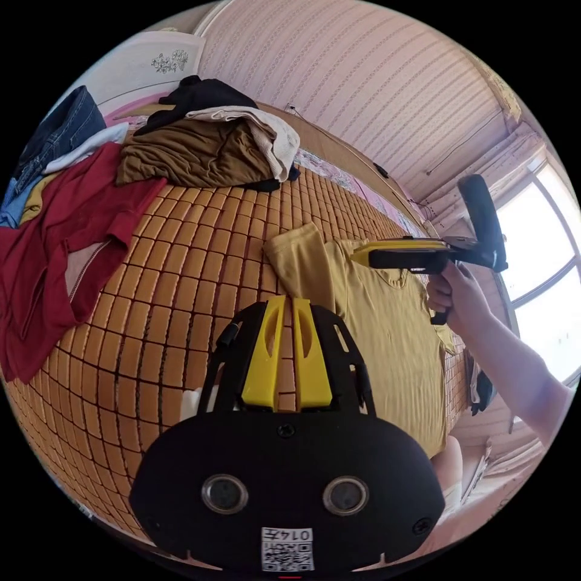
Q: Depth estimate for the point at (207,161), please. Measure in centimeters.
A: 20.0
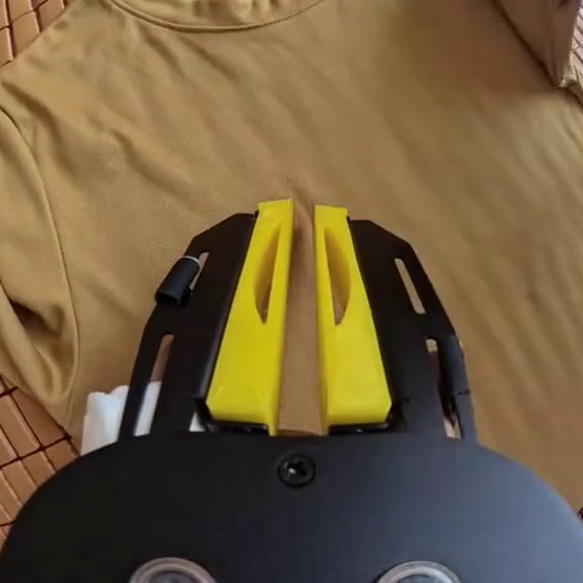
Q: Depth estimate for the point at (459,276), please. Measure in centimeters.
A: 18.5
